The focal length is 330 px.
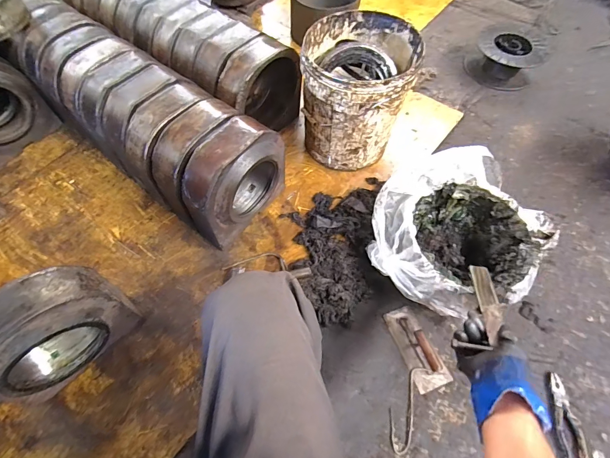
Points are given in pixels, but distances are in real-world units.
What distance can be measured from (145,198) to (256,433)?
0.860 meters

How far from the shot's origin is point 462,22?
1.556m

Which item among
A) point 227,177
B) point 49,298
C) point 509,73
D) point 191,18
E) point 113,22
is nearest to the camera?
point 49,298

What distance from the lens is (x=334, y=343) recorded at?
0.845 m

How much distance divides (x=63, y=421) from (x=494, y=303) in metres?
0.961

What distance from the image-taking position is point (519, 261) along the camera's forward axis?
795mm

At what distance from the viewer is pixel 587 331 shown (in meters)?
0.906

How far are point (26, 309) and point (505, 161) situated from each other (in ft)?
4.430

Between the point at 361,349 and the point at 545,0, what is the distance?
1.837 m

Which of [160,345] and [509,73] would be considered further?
[509,73]

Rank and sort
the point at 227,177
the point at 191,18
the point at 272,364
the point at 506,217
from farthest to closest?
the point at 191,18
the point at 506,217
the point at 227,177
the point at 272,364

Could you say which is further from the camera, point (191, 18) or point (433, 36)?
point (433, 36)

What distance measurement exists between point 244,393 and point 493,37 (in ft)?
5.043

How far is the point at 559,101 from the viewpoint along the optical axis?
4.322ft

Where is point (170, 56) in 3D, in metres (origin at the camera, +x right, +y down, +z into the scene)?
(-0.413, -0.529, 0.986)

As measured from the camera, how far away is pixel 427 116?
4.061 ft

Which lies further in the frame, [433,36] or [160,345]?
[433,36]

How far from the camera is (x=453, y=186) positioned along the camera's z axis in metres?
0.888

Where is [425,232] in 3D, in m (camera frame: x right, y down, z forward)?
(0.325, 0.010, 0.935)

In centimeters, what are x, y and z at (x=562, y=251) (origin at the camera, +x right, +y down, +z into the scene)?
(73.2, 6.5, 101.3)

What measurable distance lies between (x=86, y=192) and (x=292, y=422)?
3.332 feet

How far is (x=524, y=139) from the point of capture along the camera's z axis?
1.212 meters

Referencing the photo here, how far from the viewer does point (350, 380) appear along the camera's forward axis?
81.3 centimetres
